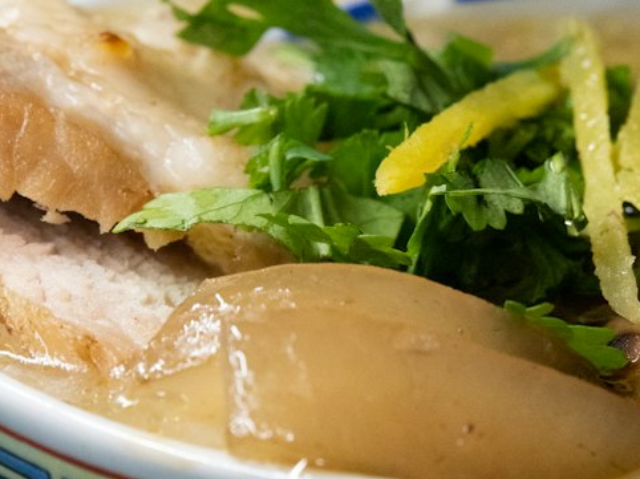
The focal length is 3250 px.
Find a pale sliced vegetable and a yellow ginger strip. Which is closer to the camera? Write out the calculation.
Pale sliced vegetable: at (389, 385), depth ≈ 24.9 cm
Yellow ginger strip: at (599, 171), depth ≈ 29.5 cm
Depths: 24.9 < 29.5
Closer to the camera: pale sliced vegetable
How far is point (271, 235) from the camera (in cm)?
27.7
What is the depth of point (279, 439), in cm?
24.7
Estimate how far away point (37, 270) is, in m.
0.277
